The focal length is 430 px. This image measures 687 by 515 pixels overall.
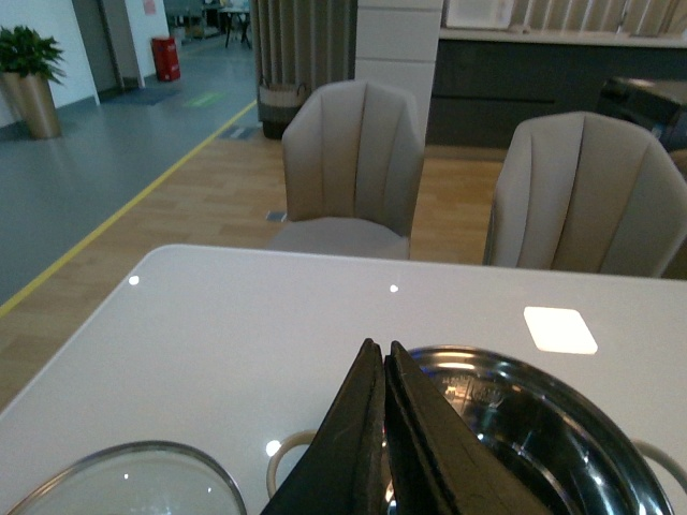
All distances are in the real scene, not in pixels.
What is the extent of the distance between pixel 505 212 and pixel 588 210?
0.262m

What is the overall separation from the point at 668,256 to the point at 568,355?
69.0 cm

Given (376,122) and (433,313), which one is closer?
(433,313)

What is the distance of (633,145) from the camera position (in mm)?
1084

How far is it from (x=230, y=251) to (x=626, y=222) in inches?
40.25

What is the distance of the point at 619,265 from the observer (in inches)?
45.90

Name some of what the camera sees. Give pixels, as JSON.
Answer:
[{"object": "glass lid", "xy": [119, 488]}]

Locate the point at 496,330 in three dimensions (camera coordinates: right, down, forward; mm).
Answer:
(229, 100, 639)

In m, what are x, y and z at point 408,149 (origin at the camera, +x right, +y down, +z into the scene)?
(0.204, -0.356, 1.336)

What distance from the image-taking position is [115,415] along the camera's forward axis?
50.1 cm

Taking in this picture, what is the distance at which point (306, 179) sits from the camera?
1.495 meters

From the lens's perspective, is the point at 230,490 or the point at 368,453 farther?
the point at 230,490

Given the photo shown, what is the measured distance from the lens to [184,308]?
0.675 m

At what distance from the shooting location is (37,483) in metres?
0.429

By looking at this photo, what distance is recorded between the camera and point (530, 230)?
1159mm

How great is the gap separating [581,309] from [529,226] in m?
0.517

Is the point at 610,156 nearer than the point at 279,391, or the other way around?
the point at 279,391

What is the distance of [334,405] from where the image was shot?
7.6cm
